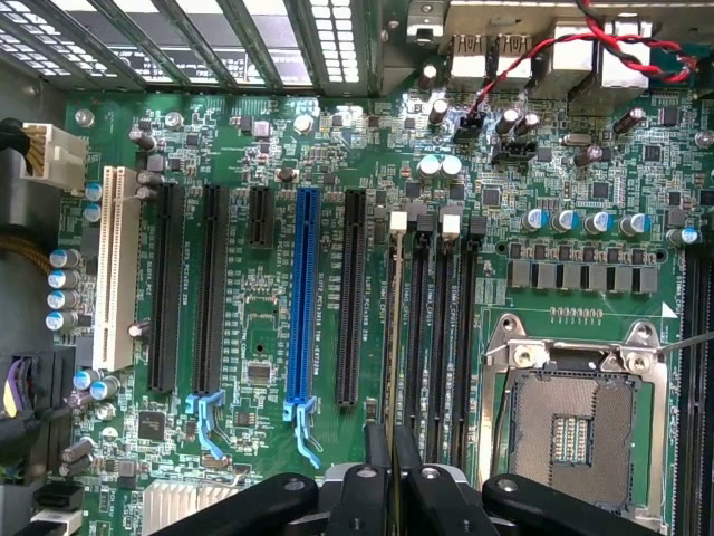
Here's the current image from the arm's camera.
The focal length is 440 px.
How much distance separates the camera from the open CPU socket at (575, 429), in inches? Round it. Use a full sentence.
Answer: From the viewpoint of this photo, the open CPU socket at (575, 429) is 7in away.
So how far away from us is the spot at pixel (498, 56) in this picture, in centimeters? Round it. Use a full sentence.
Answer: The spot at pixel (498, 56) is at a depth of 18cm.
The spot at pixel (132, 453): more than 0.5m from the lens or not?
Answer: no
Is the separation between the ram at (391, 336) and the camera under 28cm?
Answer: yes
